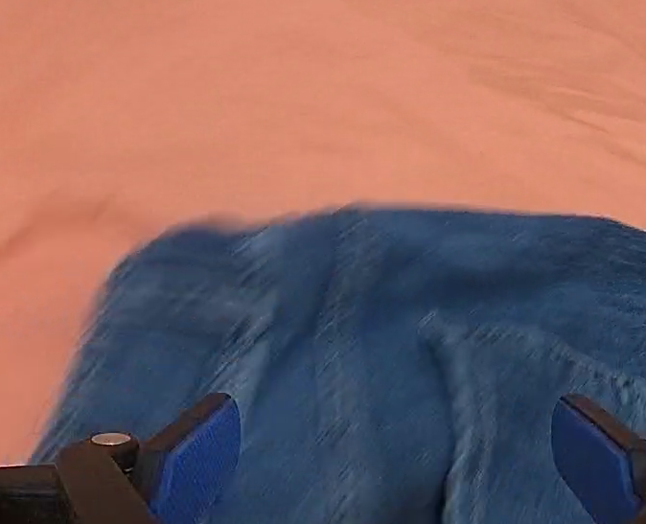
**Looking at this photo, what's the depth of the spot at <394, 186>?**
13.8 inches

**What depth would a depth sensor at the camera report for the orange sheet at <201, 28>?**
15.5 inches

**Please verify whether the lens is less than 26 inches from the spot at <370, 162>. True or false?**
True

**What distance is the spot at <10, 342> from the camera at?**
10.1 inches

